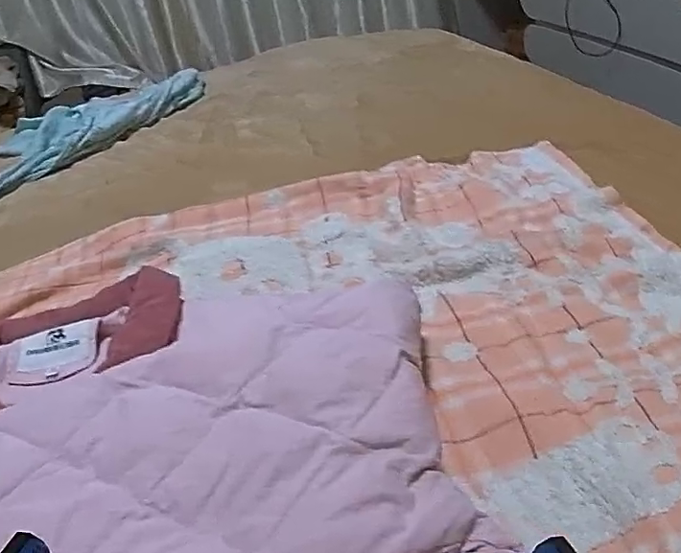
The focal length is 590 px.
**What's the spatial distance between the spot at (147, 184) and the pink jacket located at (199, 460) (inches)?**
24.1

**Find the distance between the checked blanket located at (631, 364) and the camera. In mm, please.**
347

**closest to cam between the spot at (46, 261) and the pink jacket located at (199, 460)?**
pink jacket located at (199, 460)

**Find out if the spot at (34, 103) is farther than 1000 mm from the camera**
Yes

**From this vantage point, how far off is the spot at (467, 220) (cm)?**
53.1

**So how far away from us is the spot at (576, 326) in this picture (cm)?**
38.7

